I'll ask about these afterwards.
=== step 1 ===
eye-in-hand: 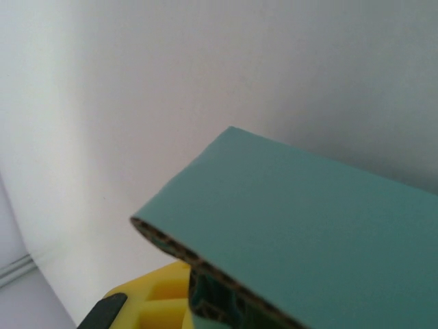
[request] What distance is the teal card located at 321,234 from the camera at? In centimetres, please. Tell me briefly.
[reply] Close to 4.8 cm.
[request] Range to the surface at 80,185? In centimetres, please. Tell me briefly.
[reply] Maybe 20.3 cm.
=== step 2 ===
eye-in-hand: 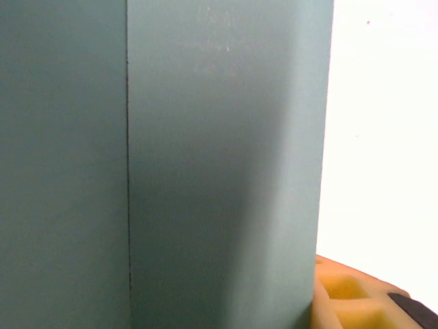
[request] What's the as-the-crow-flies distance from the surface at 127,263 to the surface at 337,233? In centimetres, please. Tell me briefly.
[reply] The distance is about 16.8 cm.
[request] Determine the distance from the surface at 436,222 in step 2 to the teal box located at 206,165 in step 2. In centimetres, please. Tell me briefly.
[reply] They're about 18.8 cm apart.
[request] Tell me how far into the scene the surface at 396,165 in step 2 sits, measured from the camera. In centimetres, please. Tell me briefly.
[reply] Looks like 17.9 cm.
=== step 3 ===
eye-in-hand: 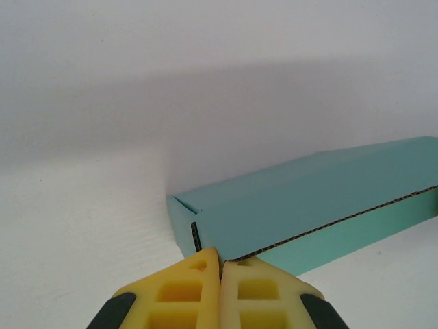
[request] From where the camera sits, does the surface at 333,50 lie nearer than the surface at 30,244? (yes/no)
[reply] No.
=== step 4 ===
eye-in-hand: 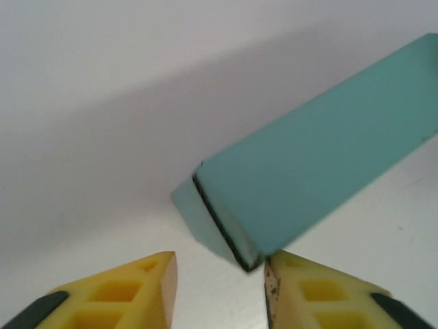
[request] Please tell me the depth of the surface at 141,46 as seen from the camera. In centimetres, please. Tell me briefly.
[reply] It's 20.5 cm away.
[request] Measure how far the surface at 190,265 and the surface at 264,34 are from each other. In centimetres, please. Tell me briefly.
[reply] About 19.9 cm, straight-line.
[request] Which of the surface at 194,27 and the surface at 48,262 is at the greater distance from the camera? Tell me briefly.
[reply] The surface at 194,27 is the farther one.
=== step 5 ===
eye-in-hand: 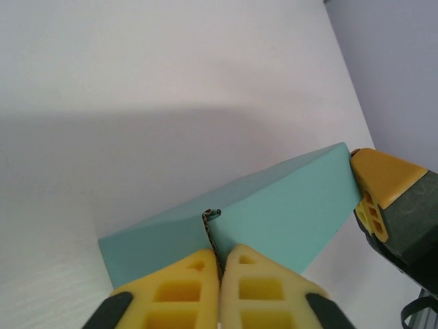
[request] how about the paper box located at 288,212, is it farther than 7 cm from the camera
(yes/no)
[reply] Yes.
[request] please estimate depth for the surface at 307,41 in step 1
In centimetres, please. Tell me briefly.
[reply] The camera is 6.4 cm from the surface at 307,41 in step 1.
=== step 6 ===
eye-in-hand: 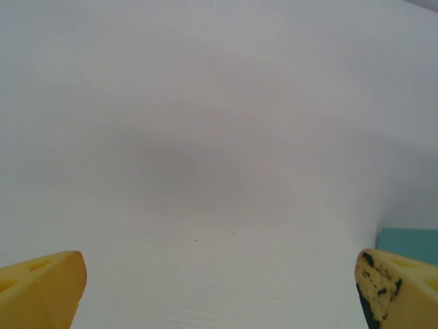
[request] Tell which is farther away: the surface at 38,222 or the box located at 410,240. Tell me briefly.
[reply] The box located at 410,240 is deeper.
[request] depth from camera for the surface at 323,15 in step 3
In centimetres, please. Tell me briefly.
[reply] Looks like 26.2 cm.
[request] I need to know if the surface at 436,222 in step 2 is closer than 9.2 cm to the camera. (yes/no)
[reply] No.
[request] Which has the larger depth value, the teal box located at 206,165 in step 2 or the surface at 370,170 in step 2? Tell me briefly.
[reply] That would be the surface at 370,170 in step 2.
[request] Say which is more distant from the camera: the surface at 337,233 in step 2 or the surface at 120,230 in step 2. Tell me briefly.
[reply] My answer is the surface at 337,233 in step 2.
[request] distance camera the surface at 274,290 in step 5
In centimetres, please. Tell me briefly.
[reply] Looks like 6.9 cm.
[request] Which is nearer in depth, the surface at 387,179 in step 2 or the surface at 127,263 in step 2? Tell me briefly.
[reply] The surface at 127,263 in step 2, I think.
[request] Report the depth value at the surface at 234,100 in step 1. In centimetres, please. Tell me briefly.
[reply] Somewhere near 8.4 cm.
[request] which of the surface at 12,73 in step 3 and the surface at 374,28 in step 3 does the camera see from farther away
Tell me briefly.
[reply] The surface at 374,28 in step 3 is further.
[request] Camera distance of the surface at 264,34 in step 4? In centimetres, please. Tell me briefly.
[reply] 23.3 cm, roughly.
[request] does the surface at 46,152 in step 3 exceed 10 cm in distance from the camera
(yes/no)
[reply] Yes.
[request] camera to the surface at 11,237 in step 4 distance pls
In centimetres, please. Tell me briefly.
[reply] The surface at 11,237 in step 4 sits about 16.4 cm away.
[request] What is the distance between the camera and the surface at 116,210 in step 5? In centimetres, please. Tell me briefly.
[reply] 16.5 cm or so.
